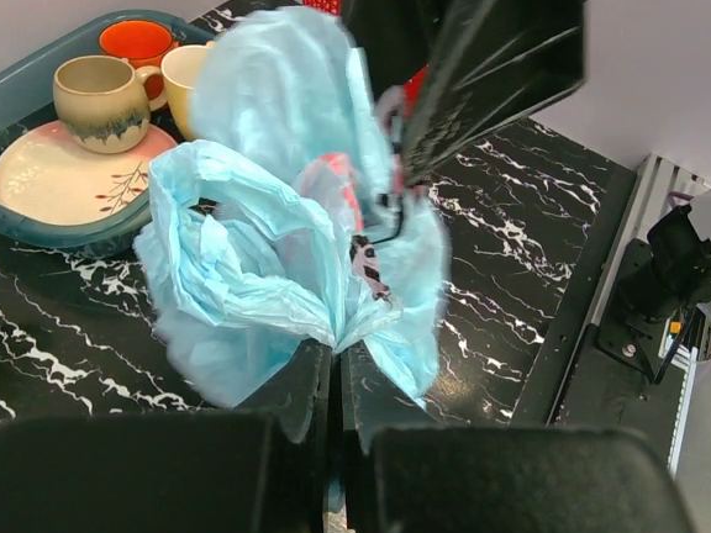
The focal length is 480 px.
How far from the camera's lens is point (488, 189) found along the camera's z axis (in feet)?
2.242

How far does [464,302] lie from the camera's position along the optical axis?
1.869 ft

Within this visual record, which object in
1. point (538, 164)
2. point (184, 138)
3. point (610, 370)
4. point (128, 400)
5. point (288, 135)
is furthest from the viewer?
point (538, 164)

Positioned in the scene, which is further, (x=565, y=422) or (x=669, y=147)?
(x=669, y=147)

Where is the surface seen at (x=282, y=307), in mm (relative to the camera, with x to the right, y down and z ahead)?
(-19, 11, 127)

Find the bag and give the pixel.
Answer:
[275,257]

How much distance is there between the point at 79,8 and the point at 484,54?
0.641m

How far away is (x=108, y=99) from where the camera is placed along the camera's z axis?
52.0 centimetres

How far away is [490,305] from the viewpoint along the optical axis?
57.5 centimetres

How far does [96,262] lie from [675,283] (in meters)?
0.631

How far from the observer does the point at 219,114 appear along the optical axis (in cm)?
15.8

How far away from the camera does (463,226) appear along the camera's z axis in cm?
63.7

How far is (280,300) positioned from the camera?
0.128m

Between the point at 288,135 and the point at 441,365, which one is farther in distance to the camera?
the point at 441,365

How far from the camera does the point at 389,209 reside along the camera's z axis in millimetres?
179

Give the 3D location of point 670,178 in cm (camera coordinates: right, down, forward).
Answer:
(49.6, -13.9, 76.4)

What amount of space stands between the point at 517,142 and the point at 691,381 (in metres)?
0.405

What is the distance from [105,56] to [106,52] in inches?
1.55

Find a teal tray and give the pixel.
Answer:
(73, 236)
